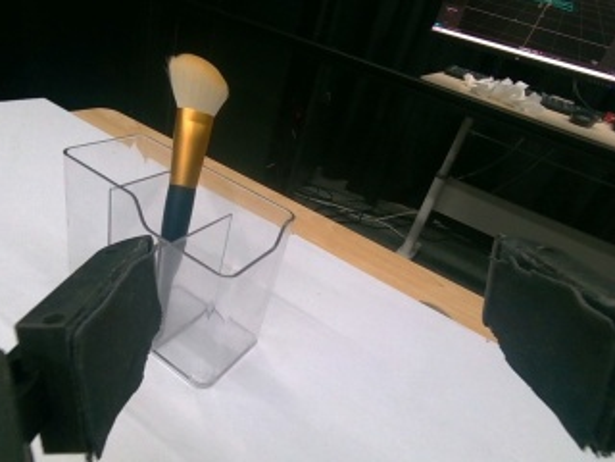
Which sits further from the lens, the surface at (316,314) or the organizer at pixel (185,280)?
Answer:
The surface at (316,314) is deeper.
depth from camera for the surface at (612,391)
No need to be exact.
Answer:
That's 3 in.
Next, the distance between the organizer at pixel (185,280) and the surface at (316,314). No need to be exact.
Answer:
Approximately 6 in.
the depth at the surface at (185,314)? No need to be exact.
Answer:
Maybe 9 in.
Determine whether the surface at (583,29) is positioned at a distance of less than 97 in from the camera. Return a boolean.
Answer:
True
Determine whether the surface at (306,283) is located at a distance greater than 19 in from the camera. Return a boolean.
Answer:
False
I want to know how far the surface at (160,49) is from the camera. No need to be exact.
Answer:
53 in, roughly.
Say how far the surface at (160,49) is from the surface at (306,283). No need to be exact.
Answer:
Around 50 in, point to point.
